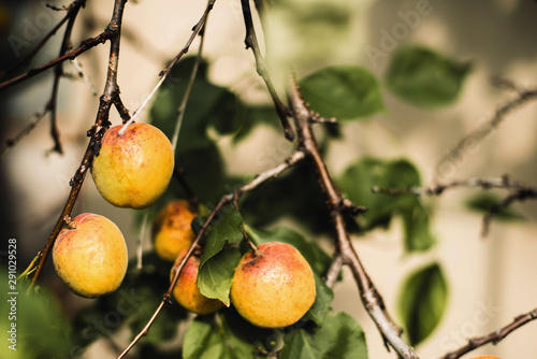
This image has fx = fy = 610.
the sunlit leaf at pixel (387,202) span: 8 cm
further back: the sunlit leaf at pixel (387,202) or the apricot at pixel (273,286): the sunlit leaf
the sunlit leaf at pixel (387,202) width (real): 5 cm
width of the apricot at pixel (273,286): 4 cm
